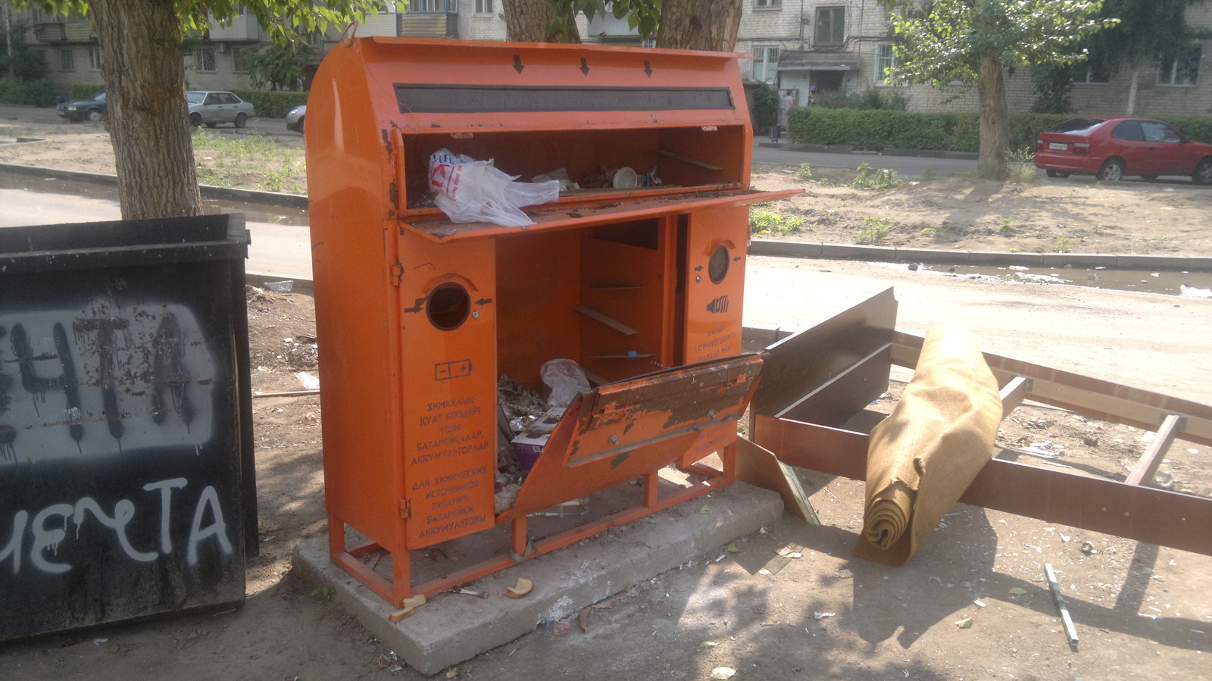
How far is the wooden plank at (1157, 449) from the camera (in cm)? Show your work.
Edge pixels: (1178, 415), (1135, 485)
Real size ~ 38.5 cm
Size in the image = sqrt((1178 - 1135)**2 + (485 - 415)**2) = 82 px
Focal length ~ 900 px
Depth = focal length * real size / size in the image = 900 * 38.5 / 82 = 422.6 cm
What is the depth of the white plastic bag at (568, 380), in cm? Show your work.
Edge pixels: (542, 381), (589, 381)
Real size ~ 23.2 cm
Size in the image = 589 - 542 = 47 px
Depth = focal length * real size / size in the image = 900 * 23.2 / 47 = 444.3 cm
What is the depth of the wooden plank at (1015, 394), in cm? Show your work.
Edge pixels: (1002, 408), (1031, 381)
Real size ~ 21.7 cm
Size in the image = sqrt((1031 - 1002)**2 + (408 - 381)**2) = 40 px
Depth = focal length * real size / size in the image = 900 * 21.7 / 40 = 488.2 cm
